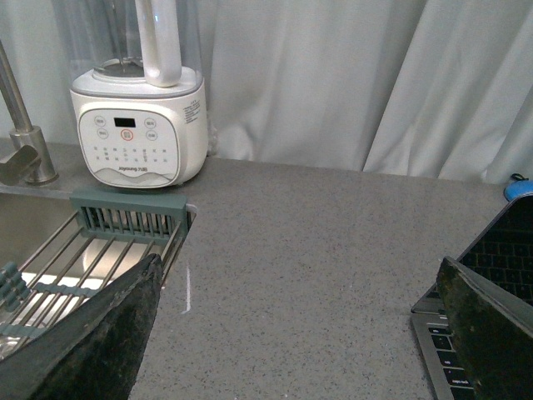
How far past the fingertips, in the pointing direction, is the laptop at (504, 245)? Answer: approximately 138mm
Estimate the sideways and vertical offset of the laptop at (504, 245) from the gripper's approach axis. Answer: 185mm to the right, 97mm down
